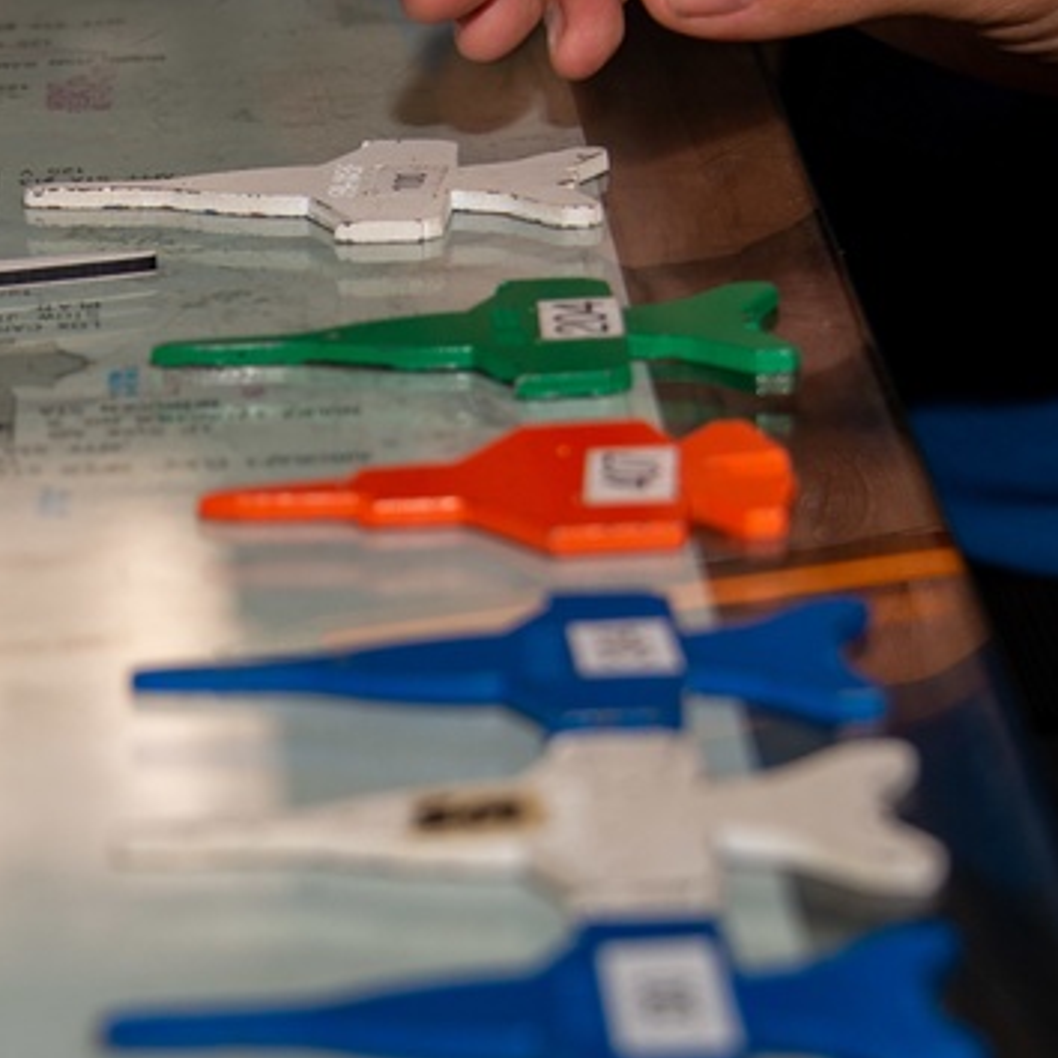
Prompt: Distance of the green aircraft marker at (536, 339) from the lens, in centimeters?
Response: 68.0 centimeters

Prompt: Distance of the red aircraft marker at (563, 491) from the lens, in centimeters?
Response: 63.0 centimeters

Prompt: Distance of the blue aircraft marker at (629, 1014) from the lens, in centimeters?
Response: 52.6 centimeters

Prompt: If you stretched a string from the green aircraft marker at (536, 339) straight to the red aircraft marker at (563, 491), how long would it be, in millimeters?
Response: 55 millimeters

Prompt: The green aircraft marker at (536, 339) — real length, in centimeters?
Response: 9.3 centimeters

